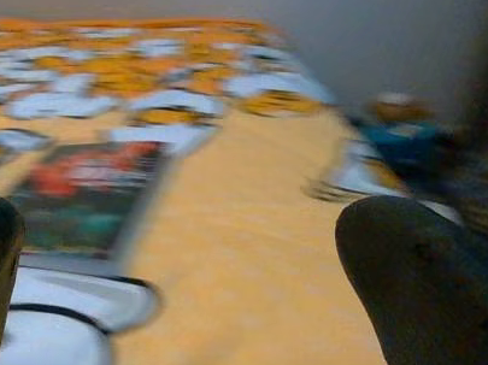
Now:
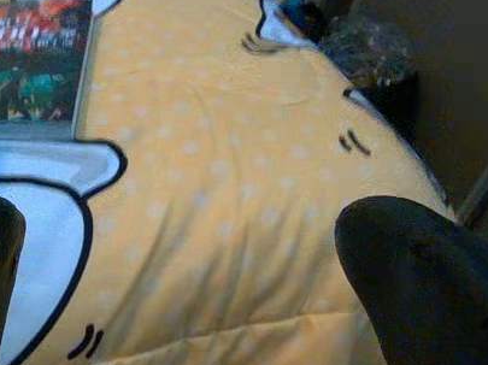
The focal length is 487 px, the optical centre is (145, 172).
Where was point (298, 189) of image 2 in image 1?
[333, 355]
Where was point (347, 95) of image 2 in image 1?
hidden
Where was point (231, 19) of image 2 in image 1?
[306, 165]
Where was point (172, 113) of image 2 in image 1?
[216, 259]
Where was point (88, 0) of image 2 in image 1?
[171, 143]
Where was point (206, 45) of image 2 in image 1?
[272, 190]
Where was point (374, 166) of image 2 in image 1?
hidden
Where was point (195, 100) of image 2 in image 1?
[243, 247]
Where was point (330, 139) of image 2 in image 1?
hidden
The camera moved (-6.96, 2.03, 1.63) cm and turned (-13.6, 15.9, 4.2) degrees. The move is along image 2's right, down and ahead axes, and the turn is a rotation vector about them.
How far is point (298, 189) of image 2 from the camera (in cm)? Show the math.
Same point in image 1: (333, 355)
Lens distortion: small
Without the rotation = (333, 355) rotated by (13.6, -15.9, -4.2) degrees = (191, 216)
Shift in x = 191 - 298 = -107 px
Pixels from centre = 191 - 145 = 46 px
Depth = (focal length * move right - pixels from centre * move ahead) / shift = (487 * (-6.96) - 46 * 1.63) / (-107) = (-3389.52 - 74.98) / (-107) = -3464.5 / (-107) = 32.4 cm
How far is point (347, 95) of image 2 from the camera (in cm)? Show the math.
Same point in image 1: hidden, so can't triangulate
Depth by eye ≈ 41.4 cm
